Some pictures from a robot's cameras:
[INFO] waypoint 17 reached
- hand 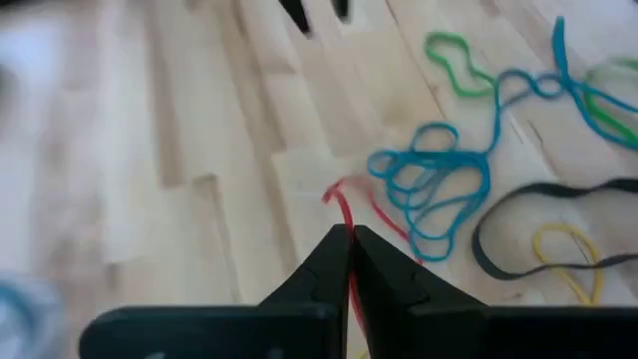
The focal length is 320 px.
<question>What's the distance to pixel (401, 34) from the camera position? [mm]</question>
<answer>273 mm.</answer>
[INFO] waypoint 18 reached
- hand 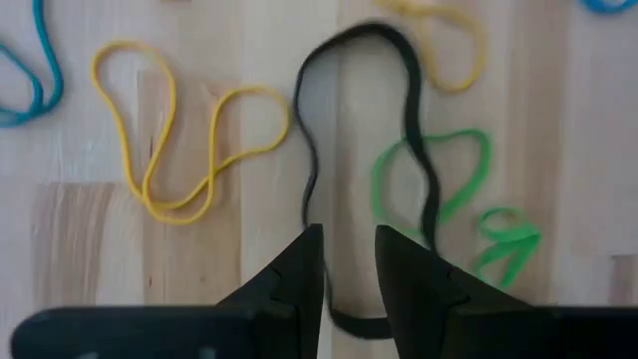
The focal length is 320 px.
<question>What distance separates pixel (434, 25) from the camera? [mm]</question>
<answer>155 mm.</answer>
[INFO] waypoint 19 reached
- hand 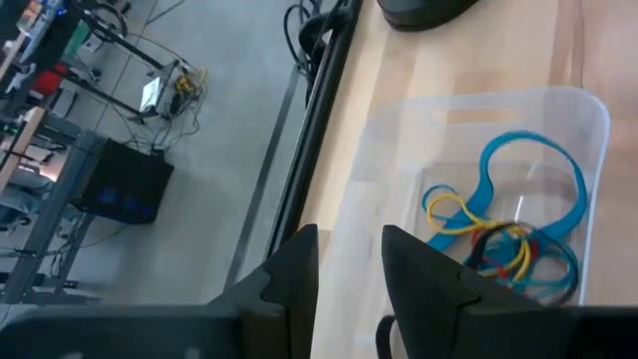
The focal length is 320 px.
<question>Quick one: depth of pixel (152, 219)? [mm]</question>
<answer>2358 mm.</answer>
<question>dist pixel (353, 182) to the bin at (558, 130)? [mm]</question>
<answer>173 mm.</answer>
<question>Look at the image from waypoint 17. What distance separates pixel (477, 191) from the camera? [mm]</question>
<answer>213 mm.</answer>
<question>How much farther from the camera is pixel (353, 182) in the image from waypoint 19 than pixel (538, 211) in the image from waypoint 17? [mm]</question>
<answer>124 mm.</answer>
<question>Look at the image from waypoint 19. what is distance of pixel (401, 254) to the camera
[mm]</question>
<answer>86 mm.</answer>
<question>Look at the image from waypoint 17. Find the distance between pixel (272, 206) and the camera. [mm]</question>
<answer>226 mm.</answer>
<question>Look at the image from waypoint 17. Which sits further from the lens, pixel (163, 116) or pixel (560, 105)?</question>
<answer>Pixel (163, 116).</answer>
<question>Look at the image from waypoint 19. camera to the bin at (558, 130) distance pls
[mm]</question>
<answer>232 mm.</answer>
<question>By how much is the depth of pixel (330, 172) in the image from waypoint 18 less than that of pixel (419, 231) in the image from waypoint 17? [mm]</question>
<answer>54 mm.</answer>
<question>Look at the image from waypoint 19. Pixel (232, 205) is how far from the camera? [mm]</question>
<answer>1912 mm.</answer>
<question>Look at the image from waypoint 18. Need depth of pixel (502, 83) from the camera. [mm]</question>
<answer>163 mm.</answer>
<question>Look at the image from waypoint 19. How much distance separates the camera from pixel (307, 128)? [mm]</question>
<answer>375 mm.</answer>
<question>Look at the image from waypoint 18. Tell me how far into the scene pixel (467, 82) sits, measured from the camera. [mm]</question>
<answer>160 mm.</answer>
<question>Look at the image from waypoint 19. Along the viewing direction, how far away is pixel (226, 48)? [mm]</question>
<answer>2714 mm.</answer>
